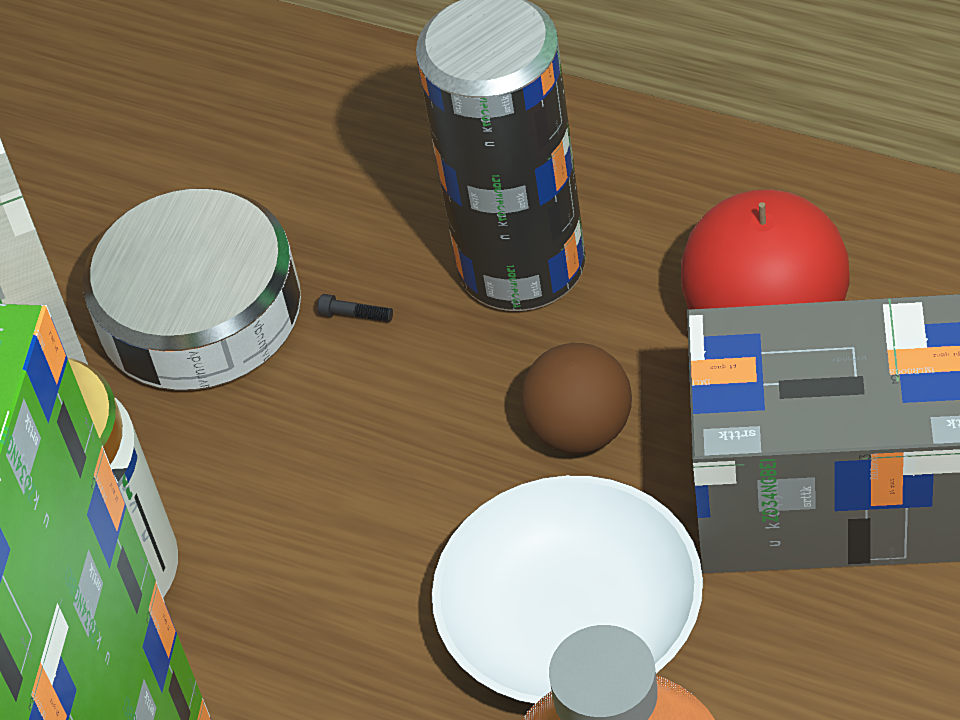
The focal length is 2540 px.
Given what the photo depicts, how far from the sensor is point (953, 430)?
883 mm

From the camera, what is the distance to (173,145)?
1.115 meters

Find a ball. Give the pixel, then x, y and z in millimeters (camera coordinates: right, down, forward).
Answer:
(576, 398), at (36, 14, 957)

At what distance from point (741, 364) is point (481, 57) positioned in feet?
0.488

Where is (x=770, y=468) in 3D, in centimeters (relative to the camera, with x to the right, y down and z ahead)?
(10.2, 3.8, 89.3)

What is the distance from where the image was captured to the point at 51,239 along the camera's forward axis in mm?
1089

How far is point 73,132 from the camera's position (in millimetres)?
1127

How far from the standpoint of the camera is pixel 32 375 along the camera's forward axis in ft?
2.172

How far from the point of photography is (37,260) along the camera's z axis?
90.8 centimetres

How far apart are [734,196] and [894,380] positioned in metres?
0.125

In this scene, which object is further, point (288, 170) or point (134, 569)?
point (288, 170)

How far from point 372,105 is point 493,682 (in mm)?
314

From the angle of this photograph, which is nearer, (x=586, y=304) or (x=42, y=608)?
(x=42, y=608)

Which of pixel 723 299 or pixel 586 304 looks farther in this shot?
pixel 586 304

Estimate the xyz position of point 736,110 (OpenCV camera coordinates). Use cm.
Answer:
(21.7, -21.1, 215.6)

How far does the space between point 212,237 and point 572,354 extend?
0.543ft

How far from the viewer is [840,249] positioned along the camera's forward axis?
38.52 inches

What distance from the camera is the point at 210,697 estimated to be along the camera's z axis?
940 millimetres

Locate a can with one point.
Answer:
(192, 289)
